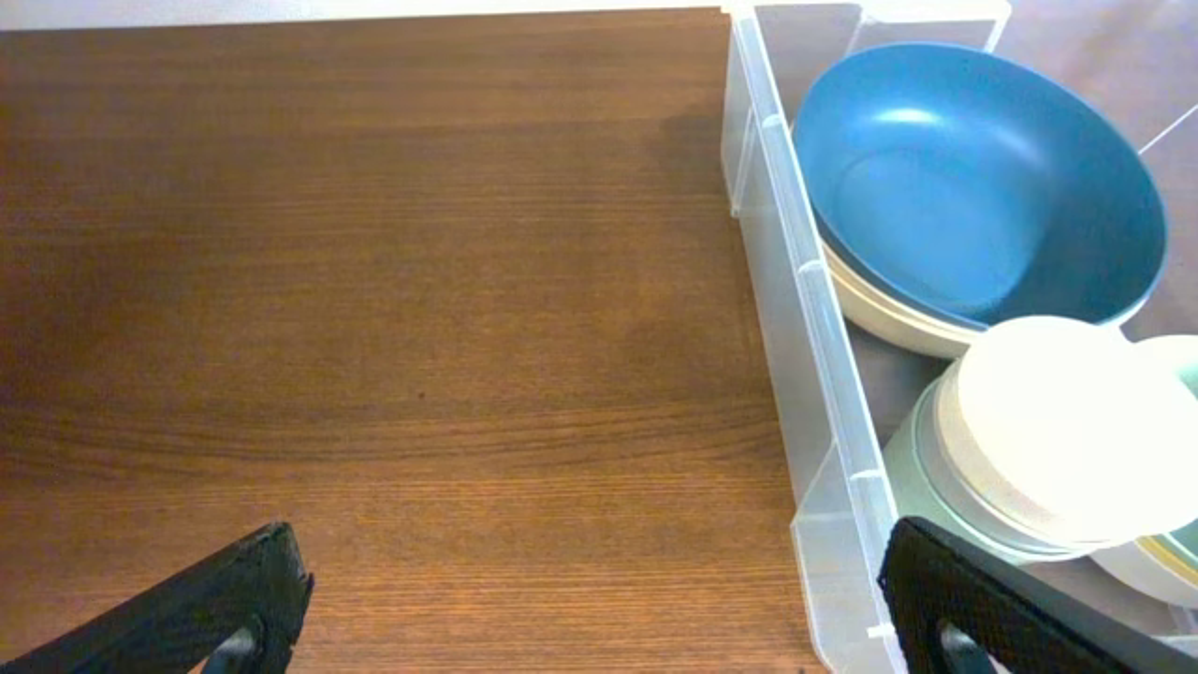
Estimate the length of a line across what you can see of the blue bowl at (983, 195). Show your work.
Real size: about 19.8 cm
Opposite edges: (803, 104), (1155, 280)
Size in pixels = sqrt((1155 - 803)^2 + (280 - 104)^2) = 394 px
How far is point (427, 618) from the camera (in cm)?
28.9
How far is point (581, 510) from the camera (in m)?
0.32
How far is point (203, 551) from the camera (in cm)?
30.5
